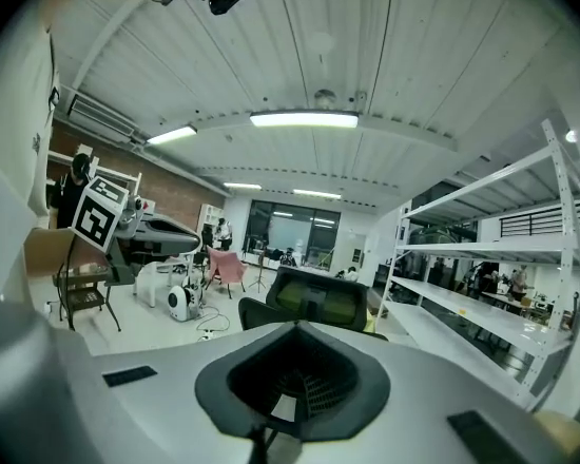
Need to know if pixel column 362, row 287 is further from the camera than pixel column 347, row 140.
Nope.

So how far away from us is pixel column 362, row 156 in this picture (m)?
Pixel column 362, row 156 sits about 2.59 m away.

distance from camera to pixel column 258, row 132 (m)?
2.52 m, roughly.

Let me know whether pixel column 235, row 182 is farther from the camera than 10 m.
Nope.

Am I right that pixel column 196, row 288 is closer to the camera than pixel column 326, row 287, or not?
Nope.

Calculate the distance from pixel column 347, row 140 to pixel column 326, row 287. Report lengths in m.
Looks like 2.56 m.

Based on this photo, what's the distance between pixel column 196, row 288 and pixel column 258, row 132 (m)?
The distance is about 2.70 m.

